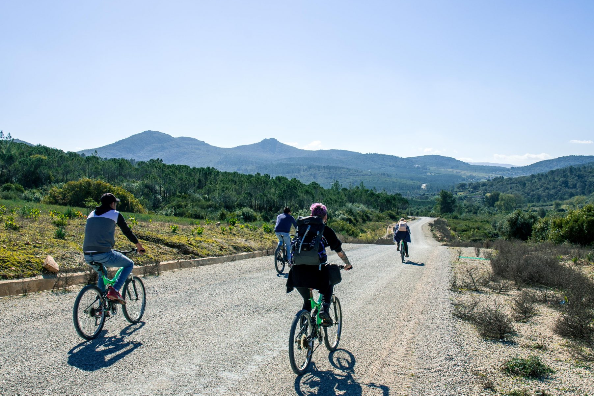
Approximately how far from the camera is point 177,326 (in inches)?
266

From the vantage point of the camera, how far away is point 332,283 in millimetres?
5166

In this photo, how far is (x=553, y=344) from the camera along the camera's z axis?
6562 millimetres

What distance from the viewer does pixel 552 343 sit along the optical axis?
6.58 metres

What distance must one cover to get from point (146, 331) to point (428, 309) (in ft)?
19.1

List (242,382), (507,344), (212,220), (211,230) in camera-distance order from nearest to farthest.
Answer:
1. (242,382)
2. (507,344)
3. (211,230)
4. (212,220)

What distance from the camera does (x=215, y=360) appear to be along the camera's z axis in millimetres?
5233

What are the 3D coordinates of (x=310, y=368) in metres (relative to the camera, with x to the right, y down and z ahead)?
(0.18, 2.16, 5.19)

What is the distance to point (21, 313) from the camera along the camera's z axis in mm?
7001

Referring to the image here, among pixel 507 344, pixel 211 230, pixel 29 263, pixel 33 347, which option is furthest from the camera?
pixel 211 230

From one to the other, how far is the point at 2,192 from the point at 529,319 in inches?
1474

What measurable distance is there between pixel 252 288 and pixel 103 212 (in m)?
4.93

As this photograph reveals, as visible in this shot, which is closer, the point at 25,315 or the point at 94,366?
the point at 94,366

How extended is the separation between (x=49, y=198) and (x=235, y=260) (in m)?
31.4

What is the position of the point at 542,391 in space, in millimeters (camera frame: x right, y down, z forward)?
(2811, 2222, 4526)

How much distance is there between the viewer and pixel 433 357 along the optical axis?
575 cm

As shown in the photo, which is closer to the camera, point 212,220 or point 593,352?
point 593,352

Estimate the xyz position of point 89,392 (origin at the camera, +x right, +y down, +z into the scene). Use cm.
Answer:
(-207, 196, 422)

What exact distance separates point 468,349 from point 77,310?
5.70m

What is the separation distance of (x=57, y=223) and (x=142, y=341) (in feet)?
29.9

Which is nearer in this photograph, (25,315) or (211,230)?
(25,315)

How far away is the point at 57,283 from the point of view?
9.04 metres

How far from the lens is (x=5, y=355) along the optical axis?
5131 millimetres
